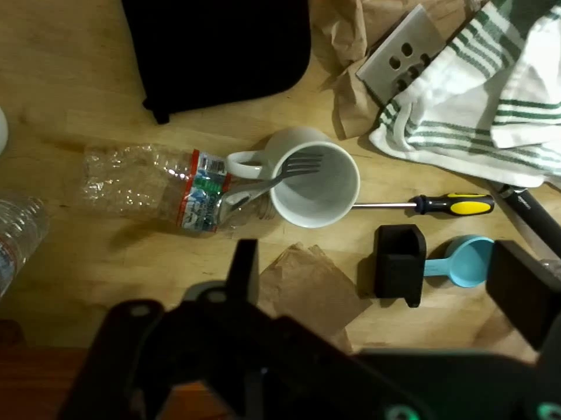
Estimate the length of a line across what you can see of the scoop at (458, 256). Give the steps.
Physical size ≈ 6.1 cm
Edges: (453, 282), (463, 236)
Size in the image = √((463 - 453)² + (282 - 236)²) = 47 px
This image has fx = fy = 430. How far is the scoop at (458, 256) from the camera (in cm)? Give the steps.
Depth = focal length · physical size / size in the image = 430 · 6.1 / 47 = 55.8 cm
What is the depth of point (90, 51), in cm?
38.8
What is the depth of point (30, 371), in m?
0.341
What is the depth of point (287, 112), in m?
0.444
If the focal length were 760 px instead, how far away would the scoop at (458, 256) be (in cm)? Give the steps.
Depth = focal length · physical size / size in the image = 760 · 6.1 / 47 = 98.6 cm
